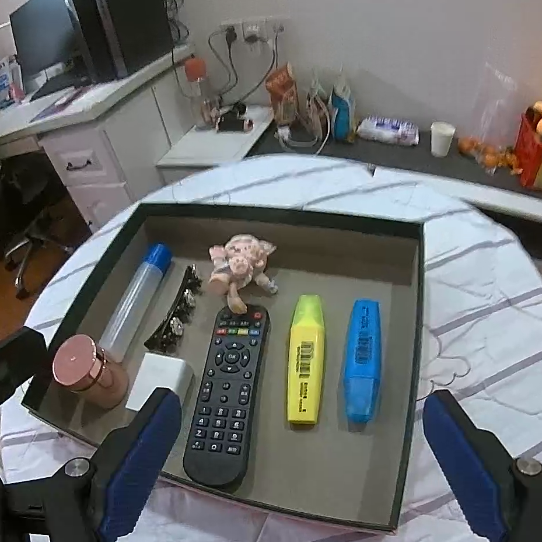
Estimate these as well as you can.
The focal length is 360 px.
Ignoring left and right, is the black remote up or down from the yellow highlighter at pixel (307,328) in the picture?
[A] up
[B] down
B
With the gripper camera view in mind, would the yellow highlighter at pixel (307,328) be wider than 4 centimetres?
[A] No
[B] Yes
A
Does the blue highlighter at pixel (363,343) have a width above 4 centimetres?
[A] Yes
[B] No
B
